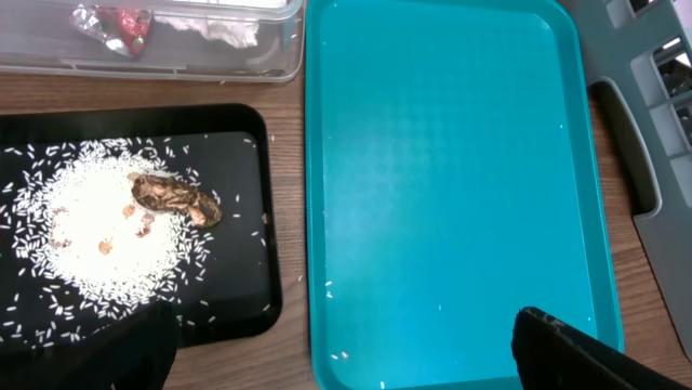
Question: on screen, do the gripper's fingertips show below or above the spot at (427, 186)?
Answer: below

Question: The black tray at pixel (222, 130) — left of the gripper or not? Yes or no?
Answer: yes

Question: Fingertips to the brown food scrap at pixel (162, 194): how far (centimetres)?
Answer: 23.9cm

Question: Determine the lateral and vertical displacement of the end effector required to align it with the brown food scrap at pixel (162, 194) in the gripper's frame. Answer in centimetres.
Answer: left by 14.8cm, then down by 5.0cm

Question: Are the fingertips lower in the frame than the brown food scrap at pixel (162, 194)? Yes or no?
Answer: yes

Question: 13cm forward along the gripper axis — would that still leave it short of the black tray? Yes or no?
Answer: yes

